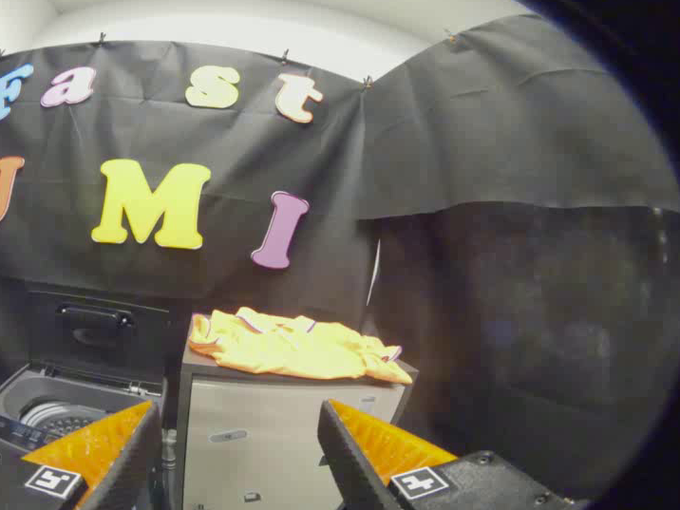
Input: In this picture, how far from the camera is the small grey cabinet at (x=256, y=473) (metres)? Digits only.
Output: 0.376
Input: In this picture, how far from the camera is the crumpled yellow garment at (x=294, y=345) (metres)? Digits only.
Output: 0.483
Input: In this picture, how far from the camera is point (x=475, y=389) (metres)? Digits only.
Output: 0.641
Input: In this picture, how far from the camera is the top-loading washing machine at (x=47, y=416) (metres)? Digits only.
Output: 0.337
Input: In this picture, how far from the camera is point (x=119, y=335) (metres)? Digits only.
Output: 0.520
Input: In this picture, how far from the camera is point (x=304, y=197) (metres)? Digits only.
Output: 1.037
